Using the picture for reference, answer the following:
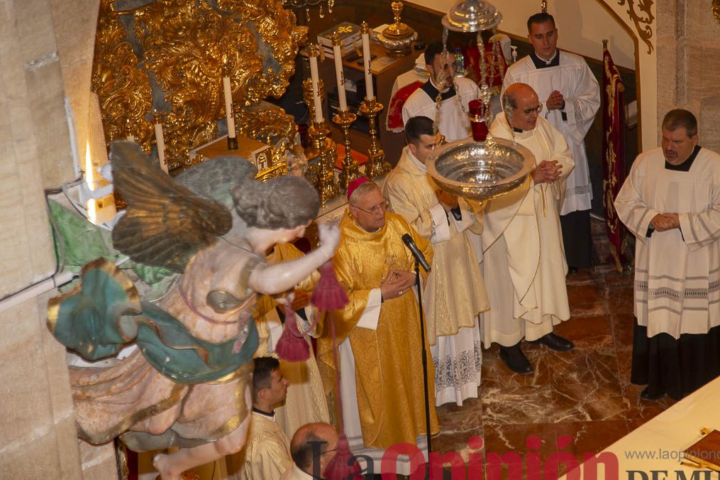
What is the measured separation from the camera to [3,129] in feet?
10.8

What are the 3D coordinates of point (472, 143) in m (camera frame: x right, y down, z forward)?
(0.48, -0.41, 5.11)

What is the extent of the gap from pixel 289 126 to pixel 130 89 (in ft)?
4.43

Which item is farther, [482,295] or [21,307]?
[482,295]

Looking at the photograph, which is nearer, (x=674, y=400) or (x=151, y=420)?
(x=151, y=420)

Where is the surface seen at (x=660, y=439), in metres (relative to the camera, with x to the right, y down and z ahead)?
(1.57, 1.04, 6.34)

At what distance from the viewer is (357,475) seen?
769 cm

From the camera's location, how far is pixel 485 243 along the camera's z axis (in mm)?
8627

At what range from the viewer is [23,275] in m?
3.47

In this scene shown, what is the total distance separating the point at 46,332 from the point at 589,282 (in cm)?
707

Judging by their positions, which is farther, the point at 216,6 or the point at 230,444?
the point at 216,6

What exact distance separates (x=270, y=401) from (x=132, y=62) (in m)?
2.54

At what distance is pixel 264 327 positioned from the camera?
15.2 feet

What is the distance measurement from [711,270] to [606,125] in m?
2.03

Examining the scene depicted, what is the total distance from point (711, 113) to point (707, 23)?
65cm

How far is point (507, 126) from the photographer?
344 inches

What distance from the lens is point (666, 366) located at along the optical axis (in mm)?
8436

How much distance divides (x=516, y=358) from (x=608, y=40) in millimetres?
3200

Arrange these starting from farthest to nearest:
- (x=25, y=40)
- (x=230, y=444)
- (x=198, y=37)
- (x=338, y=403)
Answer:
(x=198, y=37) → (x=338, y=403) → (x=230, y=444) → (x=25, y=40)

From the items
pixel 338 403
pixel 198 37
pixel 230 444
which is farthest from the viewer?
pixel 198 37

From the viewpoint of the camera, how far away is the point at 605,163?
9.86 m

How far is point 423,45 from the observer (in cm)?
1186

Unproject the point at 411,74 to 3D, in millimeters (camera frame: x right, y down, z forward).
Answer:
(441, -1406, 10328)
